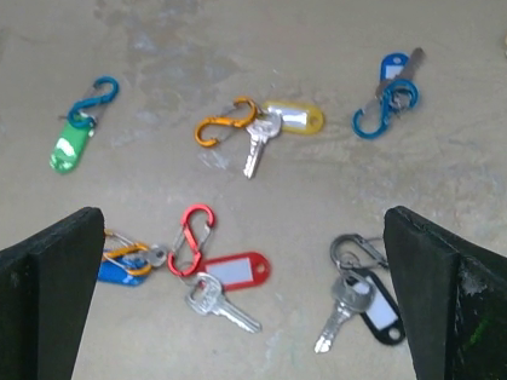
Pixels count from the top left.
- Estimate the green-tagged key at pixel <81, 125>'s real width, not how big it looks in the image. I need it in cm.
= 2.6
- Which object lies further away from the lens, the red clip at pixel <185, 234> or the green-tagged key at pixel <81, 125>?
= green-tagged key
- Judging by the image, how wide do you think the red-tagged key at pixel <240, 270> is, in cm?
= 2.1
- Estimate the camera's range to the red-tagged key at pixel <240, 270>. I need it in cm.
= 31.1
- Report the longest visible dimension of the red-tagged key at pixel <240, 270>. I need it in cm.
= 3.7
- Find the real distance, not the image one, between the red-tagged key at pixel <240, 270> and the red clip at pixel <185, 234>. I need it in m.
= 0.046
